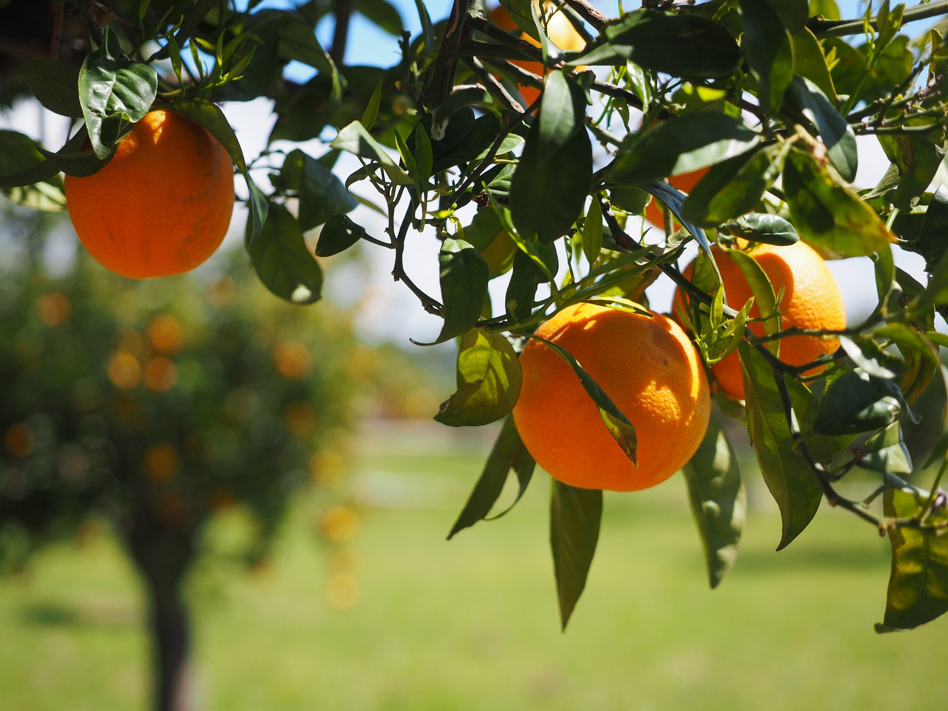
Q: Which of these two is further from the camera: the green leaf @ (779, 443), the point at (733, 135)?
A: The green leaf @ (779, 443)
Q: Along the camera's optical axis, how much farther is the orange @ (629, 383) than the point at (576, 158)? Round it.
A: Approx. 9 cm
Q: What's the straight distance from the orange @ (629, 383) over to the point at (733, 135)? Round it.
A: Approx. 13 cm
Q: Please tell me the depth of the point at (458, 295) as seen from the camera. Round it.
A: Approx. 37 cm
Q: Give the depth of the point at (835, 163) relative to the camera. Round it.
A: Approx. 34 cm
